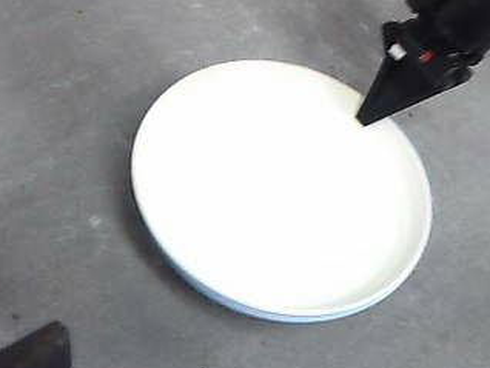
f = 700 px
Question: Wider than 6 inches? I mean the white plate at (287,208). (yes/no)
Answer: yes

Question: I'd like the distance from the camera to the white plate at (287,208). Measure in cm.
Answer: 51.0 centimeters.

